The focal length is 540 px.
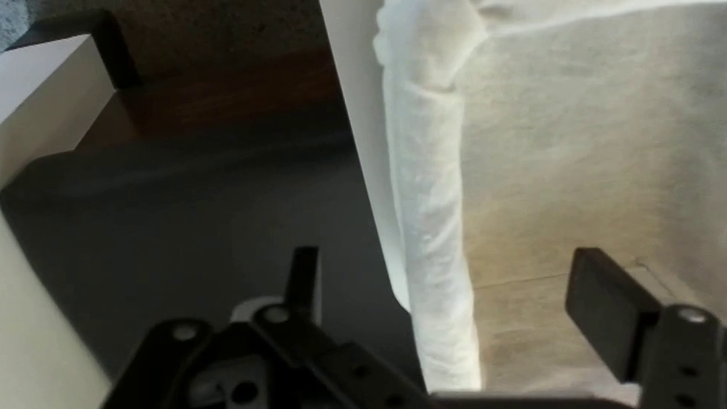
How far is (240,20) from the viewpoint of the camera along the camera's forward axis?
95.0cm

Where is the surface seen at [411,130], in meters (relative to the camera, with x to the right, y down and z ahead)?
(0.011, -0.018, 0.133)

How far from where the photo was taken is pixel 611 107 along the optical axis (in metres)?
0.213

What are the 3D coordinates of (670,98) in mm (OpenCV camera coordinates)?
(117, -40, 213)

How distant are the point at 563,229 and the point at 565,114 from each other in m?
0.057

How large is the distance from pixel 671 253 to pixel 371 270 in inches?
14.99

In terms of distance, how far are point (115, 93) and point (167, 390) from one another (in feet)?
2.891

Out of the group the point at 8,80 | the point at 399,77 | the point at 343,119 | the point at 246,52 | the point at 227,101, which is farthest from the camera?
the point at 246,52

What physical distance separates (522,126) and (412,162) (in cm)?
9.1

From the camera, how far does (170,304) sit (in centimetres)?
61.7

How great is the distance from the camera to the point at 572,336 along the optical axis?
0.234 meters

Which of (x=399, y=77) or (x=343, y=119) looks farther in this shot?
(x=343, y=119)

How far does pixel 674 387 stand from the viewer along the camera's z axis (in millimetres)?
90

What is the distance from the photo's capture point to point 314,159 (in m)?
0.521

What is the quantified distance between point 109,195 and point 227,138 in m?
0.131

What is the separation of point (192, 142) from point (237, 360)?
1.521ft

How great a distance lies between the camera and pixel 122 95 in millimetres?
863

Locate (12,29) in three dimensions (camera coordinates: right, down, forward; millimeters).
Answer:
(-594, -296, 905)

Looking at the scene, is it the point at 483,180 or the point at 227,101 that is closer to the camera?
the point at 483,180

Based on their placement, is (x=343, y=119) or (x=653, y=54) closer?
(x=653, y=54)

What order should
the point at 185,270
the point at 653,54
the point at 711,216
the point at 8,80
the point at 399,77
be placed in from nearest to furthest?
the point at 399,77 → the point at 653,54 → the point at 711,216 → the point at 185,270 → the point at 8,80

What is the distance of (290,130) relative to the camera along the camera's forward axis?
528 mm

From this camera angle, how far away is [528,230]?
0.801 feet
